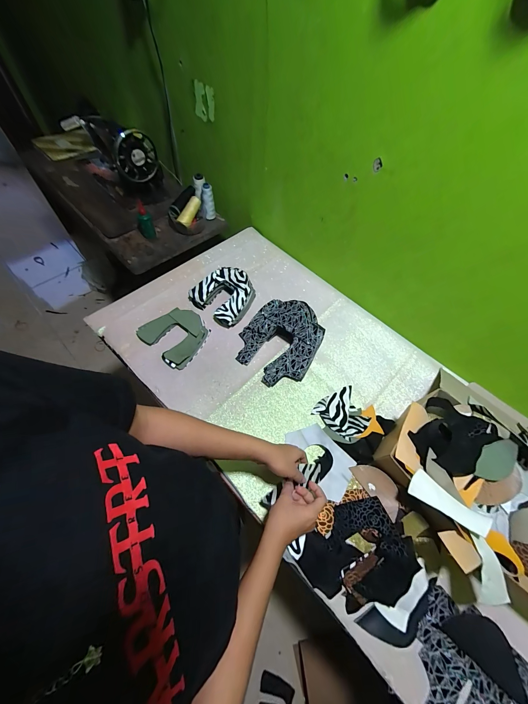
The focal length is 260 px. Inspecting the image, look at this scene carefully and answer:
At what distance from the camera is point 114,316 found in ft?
2.290

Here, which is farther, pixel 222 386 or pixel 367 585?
pixel 222 386

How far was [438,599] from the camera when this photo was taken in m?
0.457

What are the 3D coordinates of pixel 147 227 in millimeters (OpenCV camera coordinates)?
(-386, -410, 855)

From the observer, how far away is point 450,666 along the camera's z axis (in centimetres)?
41.3

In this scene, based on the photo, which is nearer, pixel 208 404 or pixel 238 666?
pixel 238 666

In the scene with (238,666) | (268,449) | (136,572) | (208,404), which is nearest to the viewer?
(136,572)

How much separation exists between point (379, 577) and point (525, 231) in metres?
0.647

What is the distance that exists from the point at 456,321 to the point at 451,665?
24.87 inches

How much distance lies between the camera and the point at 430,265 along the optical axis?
1.916 ft

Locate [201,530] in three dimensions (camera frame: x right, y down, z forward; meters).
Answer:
(-0.068, 0.193, 0.279)

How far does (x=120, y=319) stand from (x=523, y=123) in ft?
2.840

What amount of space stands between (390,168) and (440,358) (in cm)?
47.9

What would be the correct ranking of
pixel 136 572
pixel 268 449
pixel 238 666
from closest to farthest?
pixel 136 572 → pixel 238 666 → pixel 268 449

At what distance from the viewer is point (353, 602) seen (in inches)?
17.86

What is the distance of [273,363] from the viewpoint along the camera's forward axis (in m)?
0.650

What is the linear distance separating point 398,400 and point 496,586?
350 millimetres

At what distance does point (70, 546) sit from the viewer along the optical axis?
157 millimetres

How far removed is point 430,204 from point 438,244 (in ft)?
0.275

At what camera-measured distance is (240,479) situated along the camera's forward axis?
532 mm

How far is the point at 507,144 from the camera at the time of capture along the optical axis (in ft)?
1.321

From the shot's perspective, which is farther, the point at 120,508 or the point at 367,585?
the point at 367,585

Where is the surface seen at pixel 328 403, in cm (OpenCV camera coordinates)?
(15.6, 12.4, 62.2)
